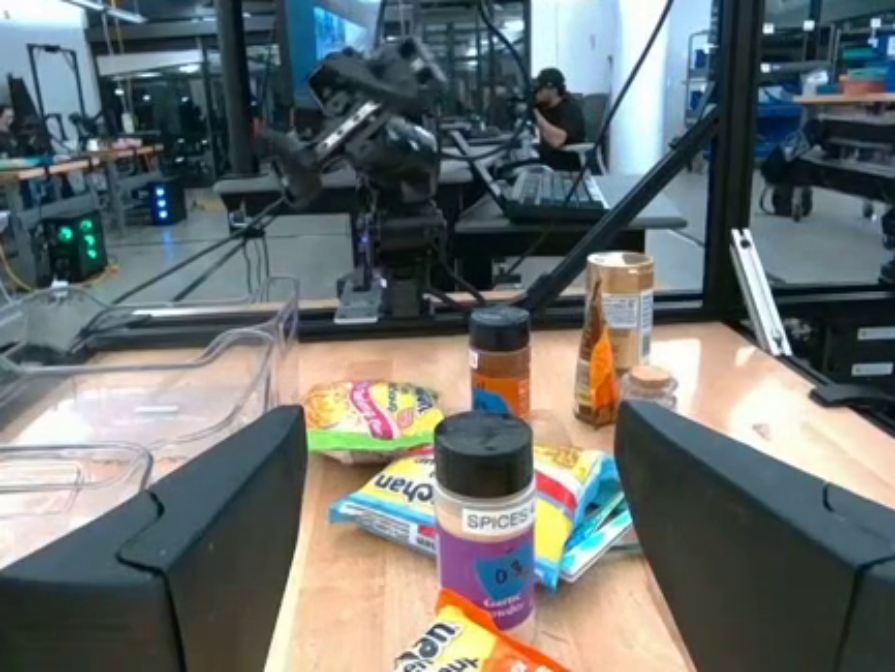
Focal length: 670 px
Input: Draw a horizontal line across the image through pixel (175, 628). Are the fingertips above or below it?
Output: above
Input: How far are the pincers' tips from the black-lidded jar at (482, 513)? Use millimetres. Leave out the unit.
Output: 198
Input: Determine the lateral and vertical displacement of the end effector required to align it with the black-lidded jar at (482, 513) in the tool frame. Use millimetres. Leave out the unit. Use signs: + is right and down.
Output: 28, 129
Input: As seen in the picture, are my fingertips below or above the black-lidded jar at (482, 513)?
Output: above
